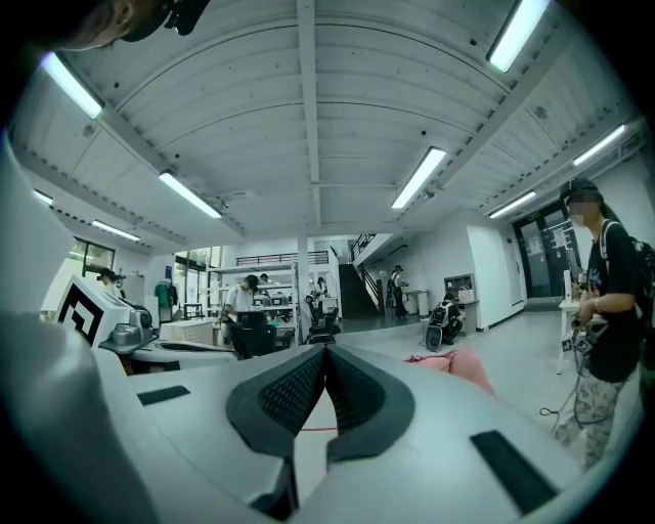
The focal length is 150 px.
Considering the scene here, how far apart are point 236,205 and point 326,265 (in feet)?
11.369

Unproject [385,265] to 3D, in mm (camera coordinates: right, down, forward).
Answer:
(2218, -54, 5642)

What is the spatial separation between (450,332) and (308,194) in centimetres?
352.3

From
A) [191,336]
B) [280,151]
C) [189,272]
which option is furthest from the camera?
[189,272]

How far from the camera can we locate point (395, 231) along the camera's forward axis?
3.665 meters

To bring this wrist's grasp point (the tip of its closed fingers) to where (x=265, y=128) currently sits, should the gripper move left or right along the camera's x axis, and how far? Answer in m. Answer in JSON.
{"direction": "left", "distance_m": 0.631}

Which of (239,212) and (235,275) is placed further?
(235,275)

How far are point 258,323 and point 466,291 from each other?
3.972 meters

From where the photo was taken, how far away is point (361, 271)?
5819mm

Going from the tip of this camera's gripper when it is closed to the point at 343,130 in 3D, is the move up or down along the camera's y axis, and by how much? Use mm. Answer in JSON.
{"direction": "up", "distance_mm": 1542}

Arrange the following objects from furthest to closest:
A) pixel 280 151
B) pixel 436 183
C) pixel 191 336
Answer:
pixel 436 183 > pixel 191 336 > pixel 280 151

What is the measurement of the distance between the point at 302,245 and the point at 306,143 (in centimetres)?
216.5

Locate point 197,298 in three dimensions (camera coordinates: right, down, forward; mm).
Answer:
(-4801, 1156, 4645)

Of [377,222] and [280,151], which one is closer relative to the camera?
[280,151]

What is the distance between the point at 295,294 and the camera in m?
2.988

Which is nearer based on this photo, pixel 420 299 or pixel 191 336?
pixel 191 336

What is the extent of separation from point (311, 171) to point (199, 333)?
300.5cm

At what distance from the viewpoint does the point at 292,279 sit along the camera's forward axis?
2.978 meters

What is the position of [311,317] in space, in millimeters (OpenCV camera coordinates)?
(-306, 1016, 2988)

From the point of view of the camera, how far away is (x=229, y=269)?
279.1 cm

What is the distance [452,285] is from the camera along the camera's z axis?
316.4 centimetres

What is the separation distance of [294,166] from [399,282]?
14.684 feet

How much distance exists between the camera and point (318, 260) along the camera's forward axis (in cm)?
540.6

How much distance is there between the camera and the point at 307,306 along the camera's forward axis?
3.066 m

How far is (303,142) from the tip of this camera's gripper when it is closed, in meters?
2.022

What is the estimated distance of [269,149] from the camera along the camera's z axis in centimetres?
149.8

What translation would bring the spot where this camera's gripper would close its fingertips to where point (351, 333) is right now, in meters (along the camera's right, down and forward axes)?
(0.569, 1.459, 3.234)
